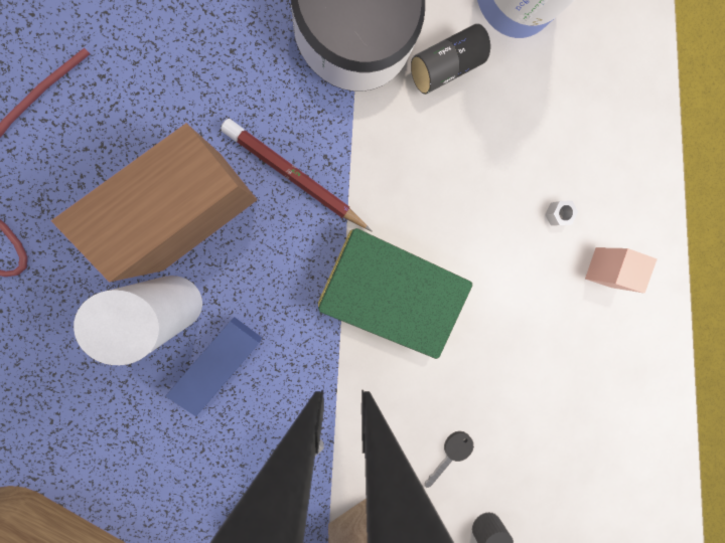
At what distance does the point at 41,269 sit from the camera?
213mm

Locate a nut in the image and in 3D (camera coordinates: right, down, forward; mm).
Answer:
(567,214), at (170, -47, 263)

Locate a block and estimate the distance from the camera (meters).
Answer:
(621, 268), 0.248 meters

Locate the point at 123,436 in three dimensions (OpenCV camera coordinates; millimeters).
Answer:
(-175, 121, 232)

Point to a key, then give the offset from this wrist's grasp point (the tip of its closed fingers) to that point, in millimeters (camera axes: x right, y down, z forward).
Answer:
[453,453], offset (88, 92, 115)

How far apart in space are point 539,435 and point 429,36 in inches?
13.61

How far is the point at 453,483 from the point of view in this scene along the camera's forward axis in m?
0.278

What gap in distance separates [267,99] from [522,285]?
246mm

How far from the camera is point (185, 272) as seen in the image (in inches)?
8.94

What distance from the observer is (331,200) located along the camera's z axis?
22.8 cm

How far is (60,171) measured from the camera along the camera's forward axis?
209 millimetres

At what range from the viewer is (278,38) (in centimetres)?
22.1

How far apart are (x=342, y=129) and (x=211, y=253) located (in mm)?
132

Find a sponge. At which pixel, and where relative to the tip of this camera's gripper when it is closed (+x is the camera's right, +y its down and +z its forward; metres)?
(394, 294), offset (0.032, -0.047, 0.070)

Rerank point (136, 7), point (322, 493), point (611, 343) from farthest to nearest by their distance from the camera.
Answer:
1. point (611, 343)
2. point (322, 493)
3. point (136, 7)

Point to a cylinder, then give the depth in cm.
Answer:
(136, 319), 16.5 cm

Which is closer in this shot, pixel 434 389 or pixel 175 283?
pixel 175 283

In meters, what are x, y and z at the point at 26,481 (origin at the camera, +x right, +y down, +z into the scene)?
(-0.239, 0.149, 0.225)

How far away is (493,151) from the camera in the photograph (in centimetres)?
25.3

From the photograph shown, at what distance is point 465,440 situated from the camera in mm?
274

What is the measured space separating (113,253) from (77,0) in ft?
0.574

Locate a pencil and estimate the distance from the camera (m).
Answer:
[290,172], 0.222 m

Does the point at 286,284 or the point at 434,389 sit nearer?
the point at 286,284
